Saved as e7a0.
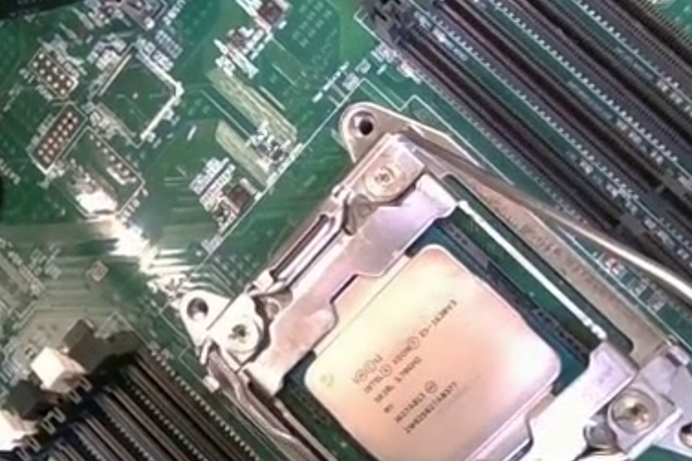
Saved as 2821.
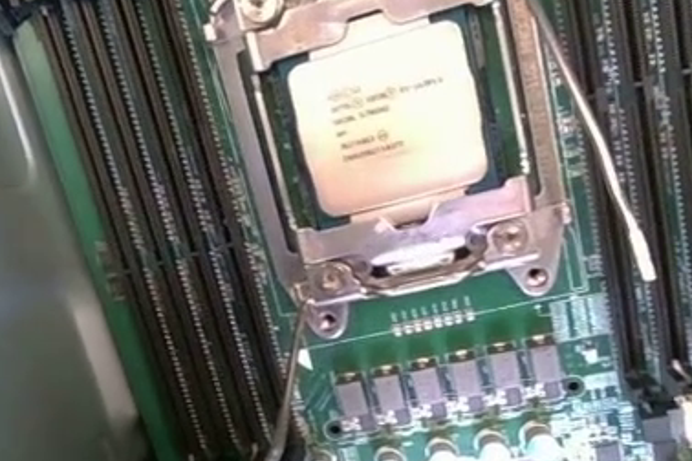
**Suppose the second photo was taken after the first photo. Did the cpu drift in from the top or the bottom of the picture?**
the bottom

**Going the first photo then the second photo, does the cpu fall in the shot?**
no

